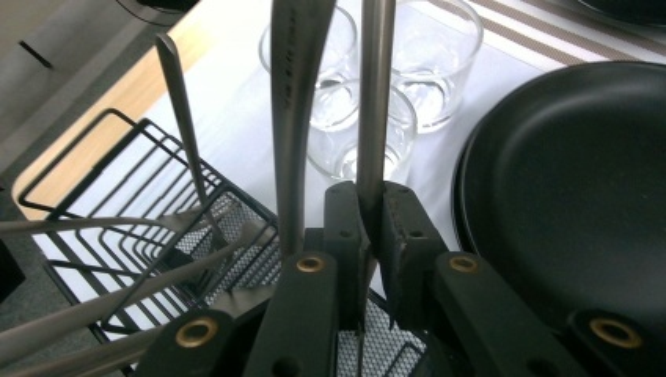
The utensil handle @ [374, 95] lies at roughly 9.5 cm from the camera.
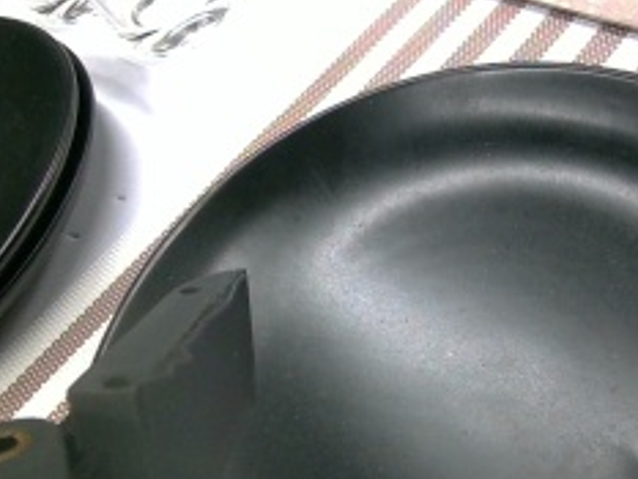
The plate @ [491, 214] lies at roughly 17.8 cm from the camera.
